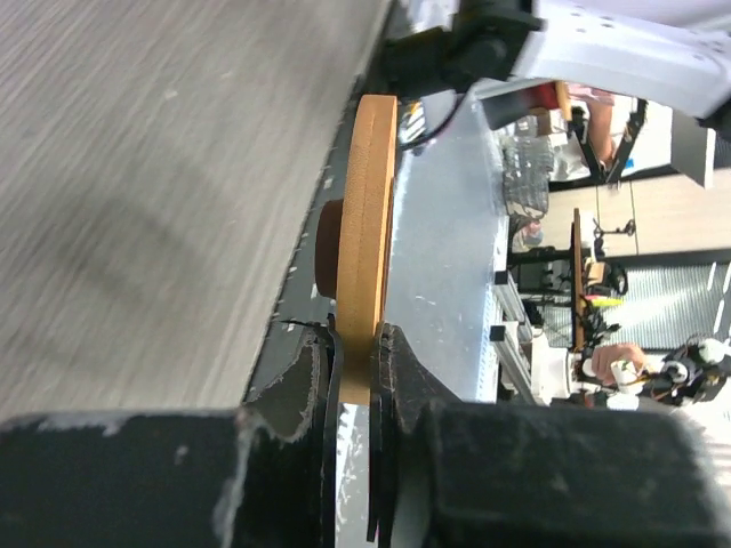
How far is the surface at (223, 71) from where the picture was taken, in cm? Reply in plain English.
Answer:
The distance from the camera to the surface at (223, 71) is 27.6 centimeters.
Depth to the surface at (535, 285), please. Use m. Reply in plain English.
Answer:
The range from the camera to the surface at (535, 285) is 3.561 meters.
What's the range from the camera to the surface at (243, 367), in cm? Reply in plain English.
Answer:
Relative to the camera, the surface at (243, 367) sits at a depth of 27.5 centimeters.
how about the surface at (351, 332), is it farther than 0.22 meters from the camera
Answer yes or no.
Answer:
no
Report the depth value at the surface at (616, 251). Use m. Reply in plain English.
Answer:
The distance from the camera to the surface at (616, 251) is 3.658 meters.
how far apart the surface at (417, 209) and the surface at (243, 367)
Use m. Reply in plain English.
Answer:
The distance from the surface at (417, 209) to the surface at (243, 367) is 0.320 meters.
